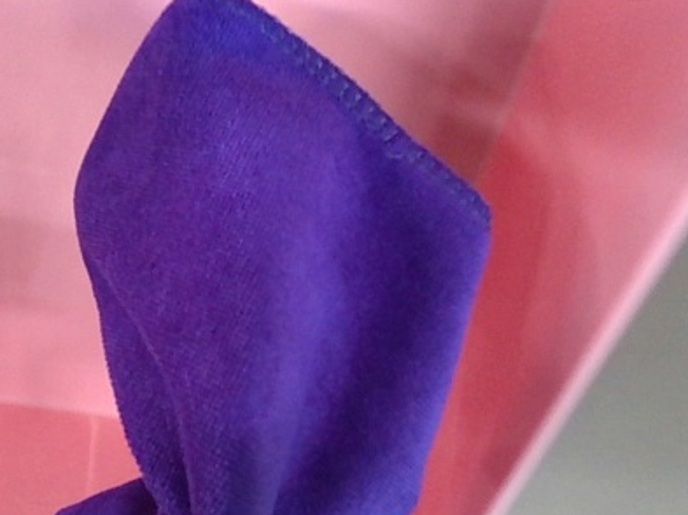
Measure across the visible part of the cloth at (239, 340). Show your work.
Real size ≈ 8.5 cm
Edge pixels: (97, 301), (445, 398)
Size in the image = sqrt((445 - 97)^2 + (398 - 301)^2) = 361 px
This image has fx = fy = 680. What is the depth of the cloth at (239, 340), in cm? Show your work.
Depth = focal length * real size / size in the image = 680 * 8.5 / 361 = 16.0 cm
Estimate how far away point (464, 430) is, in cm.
23.2
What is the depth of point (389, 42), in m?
0.218
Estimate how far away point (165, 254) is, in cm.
14.6
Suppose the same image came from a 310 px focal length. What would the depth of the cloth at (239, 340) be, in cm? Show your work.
Depth = focal length * real size / size in the image = 310 * 8.5 / 361 = 7.3 cm
